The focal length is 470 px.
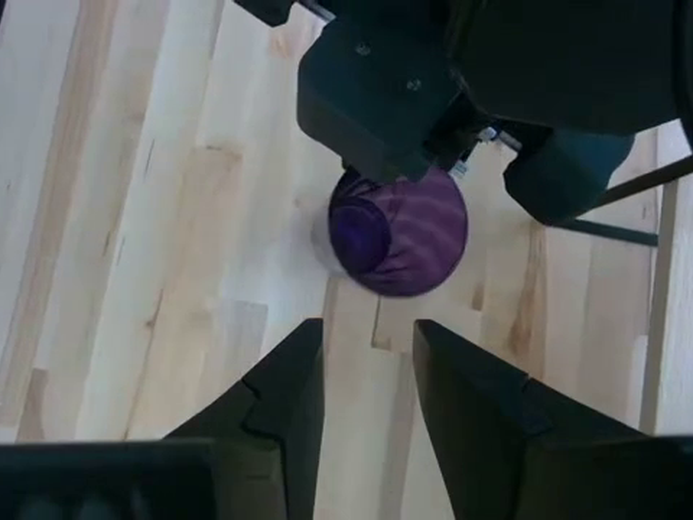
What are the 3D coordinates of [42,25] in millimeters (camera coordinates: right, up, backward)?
(-266, 205, -401)

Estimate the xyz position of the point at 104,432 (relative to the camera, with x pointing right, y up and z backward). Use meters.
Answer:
(-0.192, -0.137, -0.366)

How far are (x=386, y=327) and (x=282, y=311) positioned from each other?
0.087 metres

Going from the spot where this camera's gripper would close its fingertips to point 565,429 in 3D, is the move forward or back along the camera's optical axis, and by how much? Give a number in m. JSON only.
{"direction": "back", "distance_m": 0.047}

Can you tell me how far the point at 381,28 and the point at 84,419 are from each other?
36.8cm

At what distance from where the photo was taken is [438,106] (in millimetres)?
150

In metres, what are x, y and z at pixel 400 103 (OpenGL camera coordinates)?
(0.017, 0.049, -0.149)

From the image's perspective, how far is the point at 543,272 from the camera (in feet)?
1.336

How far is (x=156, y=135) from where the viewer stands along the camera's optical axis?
0.397 m

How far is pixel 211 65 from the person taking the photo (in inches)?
16.05

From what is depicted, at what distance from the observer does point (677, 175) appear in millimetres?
267

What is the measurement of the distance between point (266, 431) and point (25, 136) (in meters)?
0.440

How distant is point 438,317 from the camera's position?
1.300 ft

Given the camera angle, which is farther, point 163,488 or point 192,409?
point 192,409

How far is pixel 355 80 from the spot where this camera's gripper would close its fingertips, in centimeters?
8.5

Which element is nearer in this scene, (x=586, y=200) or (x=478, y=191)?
(x=586, y=200)

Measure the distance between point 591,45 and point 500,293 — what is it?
1.082ft

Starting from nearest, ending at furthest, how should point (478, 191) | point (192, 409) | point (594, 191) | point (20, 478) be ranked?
point (20, 478)
point (594, 191)
point (192, 409)
point (478, 191)

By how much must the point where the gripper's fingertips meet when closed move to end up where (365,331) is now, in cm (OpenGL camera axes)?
(0.8, -4.0, -28.1)

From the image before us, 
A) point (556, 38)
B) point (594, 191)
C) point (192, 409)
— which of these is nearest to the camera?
point (556, 38)

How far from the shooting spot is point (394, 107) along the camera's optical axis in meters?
0.148

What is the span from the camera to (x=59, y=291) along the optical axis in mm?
377

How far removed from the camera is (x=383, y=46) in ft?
0.495

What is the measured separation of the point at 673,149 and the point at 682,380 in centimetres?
26.9

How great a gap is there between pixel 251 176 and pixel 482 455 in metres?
0.355

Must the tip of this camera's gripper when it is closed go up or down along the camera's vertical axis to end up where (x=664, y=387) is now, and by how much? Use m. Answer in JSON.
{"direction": "down", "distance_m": 0.049}

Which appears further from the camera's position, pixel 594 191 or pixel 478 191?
pixel 478 191
